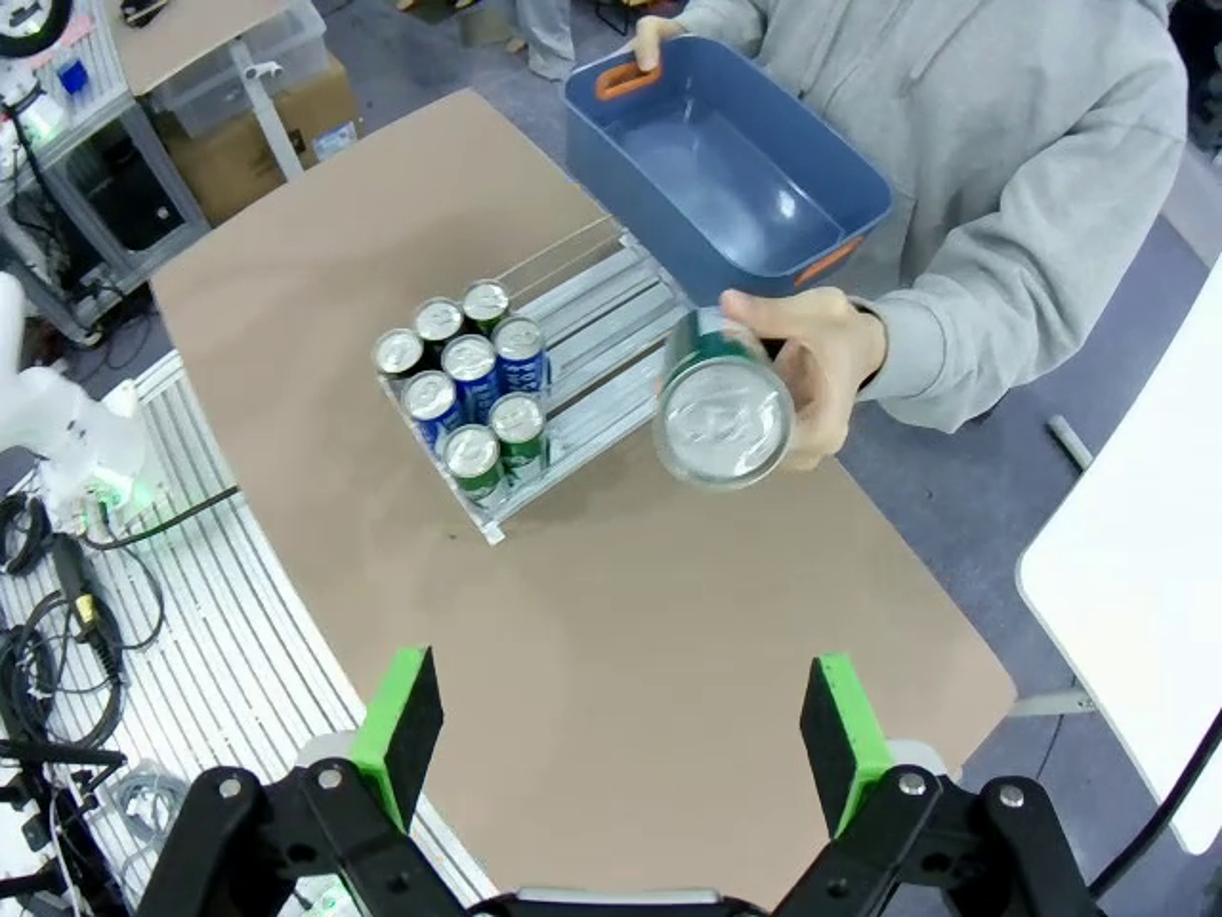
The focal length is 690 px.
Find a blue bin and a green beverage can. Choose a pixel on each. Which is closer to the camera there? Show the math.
Blue bin: pixel (718, 170), depth ~ 64.6 cm
Green beverage can: pixel (722, 425), depth ~ 25.9 cm
Depths: 25.9 < 64.6
Answer: green beverage can
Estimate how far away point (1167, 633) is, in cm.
72.4
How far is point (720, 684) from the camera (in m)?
0.70
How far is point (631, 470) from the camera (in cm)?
77.5
